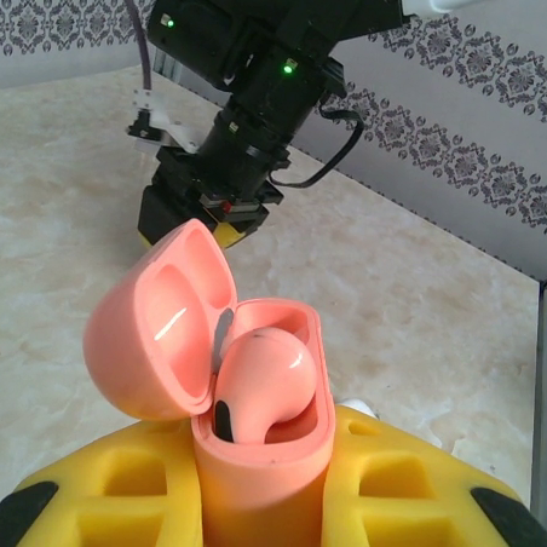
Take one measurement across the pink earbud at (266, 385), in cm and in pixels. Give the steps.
Physical span: about 1.5 cm
Endpoints: (216, 385), (315, 385)
Apparent span = 315 - 216 = 99 px
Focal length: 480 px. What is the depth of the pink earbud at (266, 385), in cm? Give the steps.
Depth = focal length * physical span / apparent span = 480 * 1.5 / 99 = 7.3 cm
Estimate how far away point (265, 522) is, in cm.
6.7
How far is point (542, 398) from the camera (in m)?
0.463
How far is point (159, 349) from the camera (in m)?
0.062
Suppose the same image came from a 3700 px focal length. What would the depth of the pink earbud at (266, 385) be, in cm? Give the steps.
Depth = focal length * physical span / apparent span = 3700 * 1.5 / 99 = 56.1 cm
